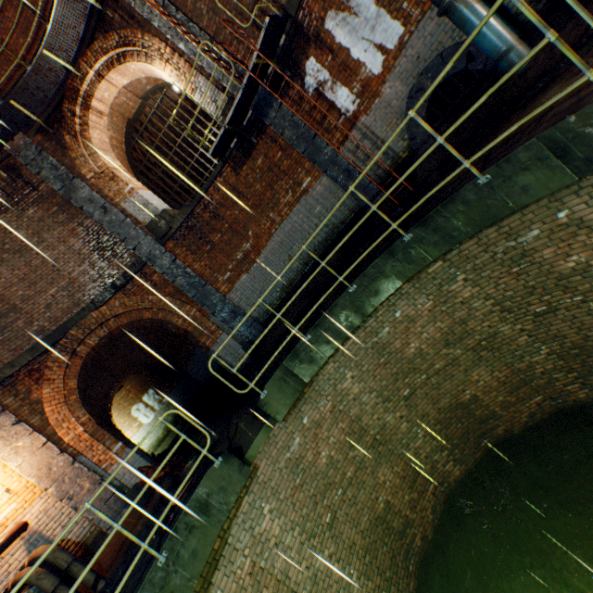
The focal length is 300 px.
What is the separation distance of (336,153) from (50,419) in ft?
31.7

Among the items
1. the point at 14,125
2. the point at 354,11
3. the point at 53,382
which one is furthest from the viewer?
the point at 14,125

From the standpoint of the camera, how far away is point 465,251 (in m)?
5.14

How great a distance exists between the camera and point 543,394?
20.2ft

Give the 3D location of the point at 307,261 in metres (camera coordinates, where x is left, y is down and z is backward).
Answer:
(-0.34, -1.11, -9.45)

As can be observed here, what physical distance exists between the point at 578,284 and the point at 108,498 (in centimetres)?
1004

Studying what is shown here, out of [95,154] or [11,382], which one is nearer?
[11,382]

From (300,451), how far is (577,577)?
7.70m

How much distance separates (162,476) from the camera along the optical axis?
23.7 feet

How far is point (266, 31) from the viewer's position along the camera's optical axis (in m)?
6.34

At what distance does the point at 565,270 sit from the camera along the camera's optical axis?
4500 millimetres

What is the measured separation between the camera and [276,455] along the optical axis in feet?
20.1

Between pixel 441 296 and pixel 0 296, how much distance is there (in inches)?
428

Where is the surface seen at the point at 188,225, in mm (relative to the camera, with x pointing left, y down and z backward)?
(3424, -2249, -9406)

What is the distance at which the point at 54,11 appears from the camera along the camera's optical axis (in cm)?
743

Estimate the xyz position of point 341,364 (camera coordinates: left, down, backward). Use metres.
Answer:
(-1.00, 1.52, -6.62)

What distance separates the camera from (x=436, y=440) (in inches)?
269

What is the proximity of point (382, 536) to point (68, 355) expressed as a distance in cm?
874

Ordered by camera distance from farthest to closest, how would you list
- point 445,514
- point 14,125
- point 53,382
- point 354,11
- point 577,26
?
point 14,125, point 53,382, point 445,514, point 354,11, point 577,26

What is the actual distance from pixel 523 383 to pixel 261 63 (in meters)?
8.79

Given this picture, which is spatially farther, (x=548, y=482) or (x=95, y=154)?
(x=95, y=154)

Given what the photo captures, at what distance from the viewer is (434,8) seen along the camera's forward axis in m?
5.52

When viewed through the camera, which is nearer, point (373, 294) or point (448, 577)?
point (373, 294)
